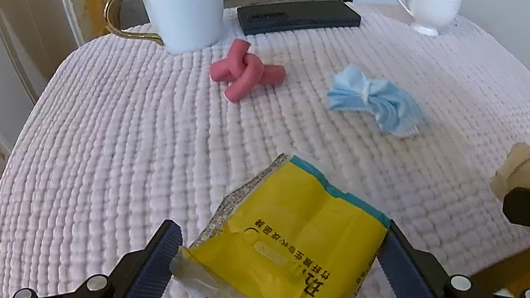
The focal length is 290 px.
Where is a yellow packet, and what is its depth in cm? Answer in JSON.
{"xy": [294, 259], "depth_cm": 9.5}
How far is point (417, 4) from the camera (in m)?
0.321
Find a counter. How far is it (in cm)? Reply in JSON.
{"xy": [102, 147], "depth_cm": 21.3}
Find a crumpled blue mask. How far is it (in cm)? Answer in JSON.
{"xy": [375, 103], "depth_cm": 20.1}
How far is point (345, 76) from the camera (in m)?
0.207
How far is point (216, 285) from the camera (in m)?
0.090
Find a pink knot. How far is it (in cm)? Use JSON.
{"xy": [247, 72], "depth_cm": 22.8}
